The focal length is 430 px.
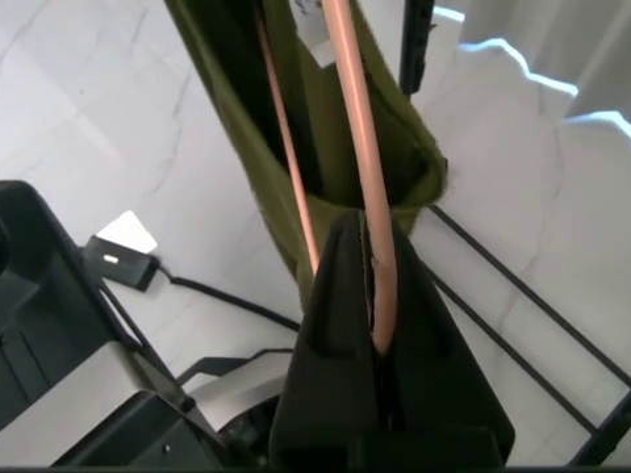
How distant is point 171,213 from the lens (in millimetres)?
1249

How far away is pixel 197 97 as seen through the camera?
55.20 inches

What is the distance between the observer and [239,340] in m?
1.082

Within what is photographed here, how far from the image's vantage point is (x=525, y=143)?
1.218 meters

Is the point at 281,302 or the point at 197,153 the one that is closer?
the point at 281,302

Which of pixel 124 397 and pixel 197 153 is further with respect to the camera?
pixel 197 153

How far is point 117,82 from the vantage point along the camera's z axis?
146.8cm

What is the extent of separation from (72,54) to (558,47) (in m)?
1.611

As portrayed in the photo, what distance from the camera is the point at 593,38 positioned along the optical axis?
1094 millimetres

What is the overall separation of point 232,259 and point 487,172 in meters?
0.761

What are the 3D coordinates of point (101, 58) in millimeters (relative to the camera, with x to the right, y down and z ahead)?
(-758, -633, 1517)

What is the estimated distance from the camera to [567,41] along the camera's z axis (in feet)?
3.776

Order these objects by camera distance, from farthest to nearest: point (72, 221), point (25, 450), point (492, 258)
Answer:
point (72, 221), point (492, 258), point (25, 450)

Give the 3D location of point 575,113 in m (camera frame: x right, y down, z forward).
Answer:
(0.762, -0.361, 1.214)

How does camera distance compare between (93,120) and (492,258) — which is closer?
(492,258)

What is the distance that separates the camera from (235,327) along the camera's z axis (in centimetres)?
109.8

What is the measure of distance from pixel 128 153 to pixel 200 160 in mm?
243

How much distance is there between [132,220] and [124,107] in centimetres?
42.9

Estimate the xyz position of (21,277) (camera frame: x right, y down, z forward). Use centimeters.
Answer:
(-26.1, 3.7, 38.0)

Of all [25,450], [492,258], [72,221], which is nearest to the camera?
[25,450]

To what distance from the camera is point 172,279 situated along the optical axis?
3.821ft

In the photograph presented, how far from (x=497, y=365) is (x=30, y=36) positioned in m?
1.937

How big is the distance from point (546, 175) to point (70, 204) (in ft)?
4.591
